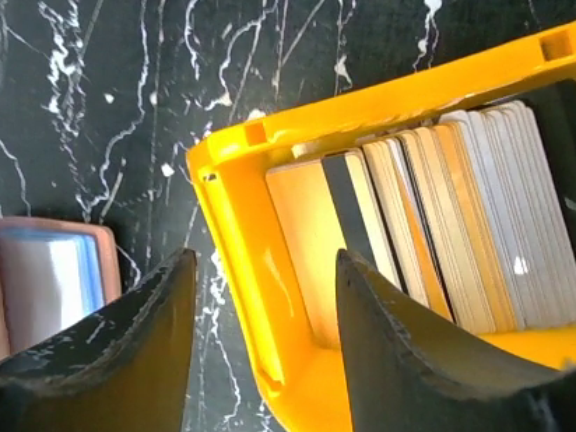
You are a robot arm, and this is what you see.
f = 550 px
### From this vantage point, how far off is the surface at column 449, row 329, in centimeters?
9.2

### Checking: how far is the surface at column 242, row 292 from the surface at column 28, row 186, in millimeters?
157

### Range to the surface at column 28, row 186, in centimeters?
31.0

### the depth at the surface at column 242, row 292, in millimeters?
237

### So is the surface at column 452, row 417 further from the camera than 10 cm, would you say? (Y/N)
N.

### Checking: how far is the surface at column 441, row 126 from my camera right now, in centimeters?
20.5

